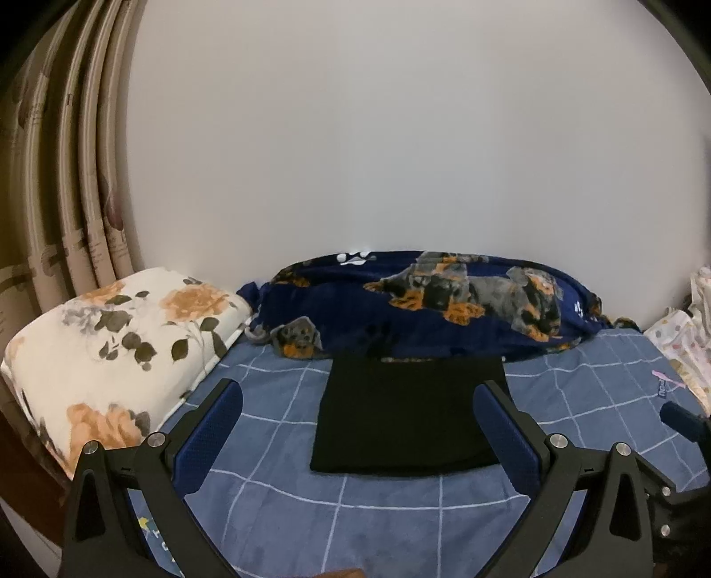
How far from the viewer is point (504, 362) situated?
1.559ft

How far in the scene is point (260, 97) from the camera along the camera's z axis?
0.491 metres

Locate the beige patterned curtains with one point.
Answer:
(71, 178)

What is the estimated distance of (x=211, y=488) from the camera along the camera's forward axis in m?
0.260

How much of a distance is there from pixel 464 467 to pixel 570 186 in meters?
0.671

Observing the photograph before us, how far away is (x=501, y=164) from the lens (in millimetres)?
500

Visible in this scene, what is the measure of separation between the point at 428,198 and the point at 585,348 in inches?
20.46

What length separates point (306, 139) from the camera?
532mm

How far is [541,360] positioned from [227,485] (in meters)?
0.593

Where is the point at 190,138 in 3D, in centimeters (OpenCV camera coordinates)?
(-44.8, -43.9, 54.1)

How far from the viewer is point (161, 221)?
650mm

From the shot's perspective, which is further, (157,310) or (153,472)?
(157,310)

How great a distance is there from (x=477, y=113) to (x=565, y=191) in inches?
11.43

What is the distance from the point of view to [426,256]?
59.1 centimetres

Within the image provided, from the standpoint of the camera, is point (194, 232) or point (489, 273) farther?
point (194, 232)

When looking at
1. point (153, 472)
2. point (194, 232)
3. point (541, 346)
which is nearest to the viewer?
point (153, 472)

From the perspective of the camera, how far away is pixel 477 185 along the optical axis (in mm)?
529

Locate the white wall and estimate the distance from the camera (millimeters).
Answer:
(400, 134), 506 millimeters

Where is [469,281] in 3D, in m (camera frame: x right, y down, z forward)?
(0.233, -0.039, 0.523)

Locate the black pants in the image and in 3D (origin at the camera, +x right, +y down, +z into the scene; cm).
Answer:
[411, 425], at (7.7, 17.2, 34.3)
